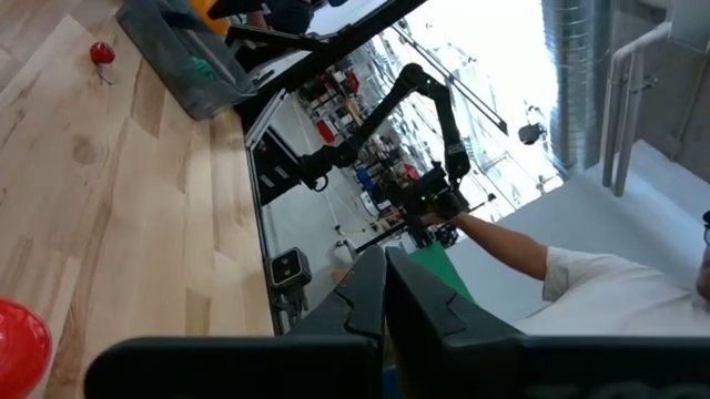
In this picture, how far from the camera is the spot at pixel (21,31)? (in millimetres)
About 326 mm from the camera.

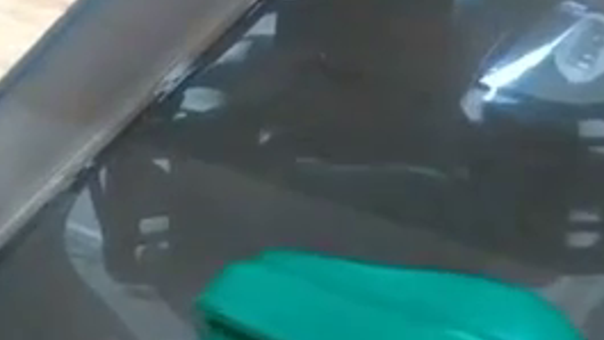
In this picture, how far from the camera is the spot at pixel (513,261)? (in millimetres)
About 138 mm from the camera.

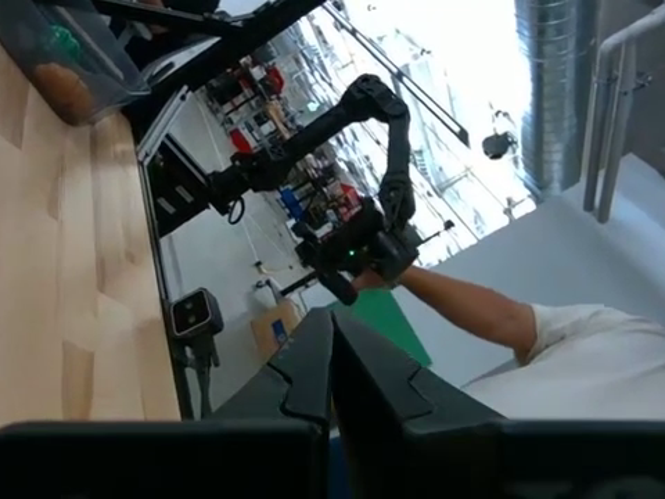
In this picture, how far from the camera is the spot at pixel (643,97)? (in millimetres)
About 3005 mm from the camera.

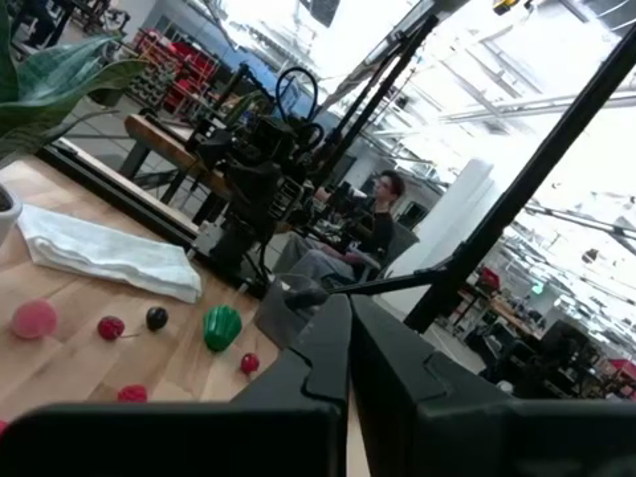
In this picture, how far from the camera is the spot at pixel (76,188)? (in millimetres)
About 692 mm from the camera.

